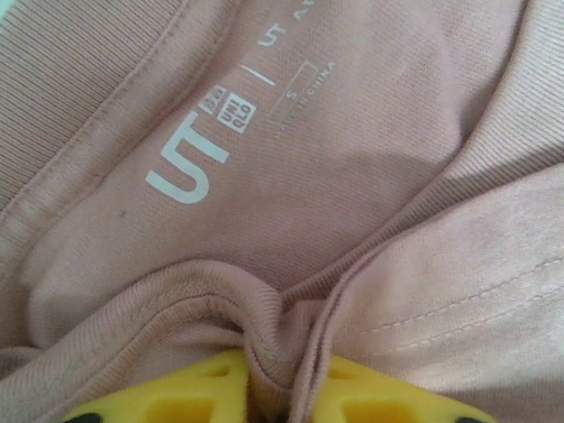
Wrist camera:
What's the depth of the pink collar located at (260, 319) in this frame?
8.3 centimeters
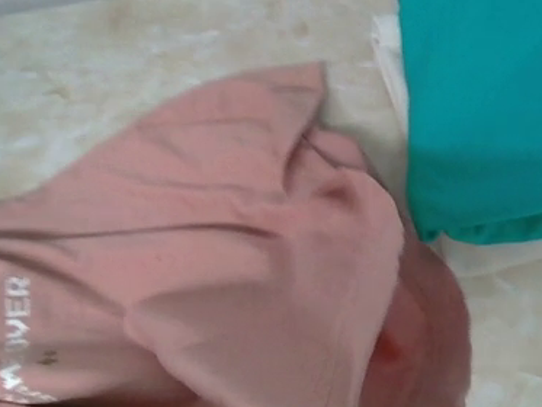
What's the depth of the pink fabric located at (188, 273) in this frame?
37.4 centimeters
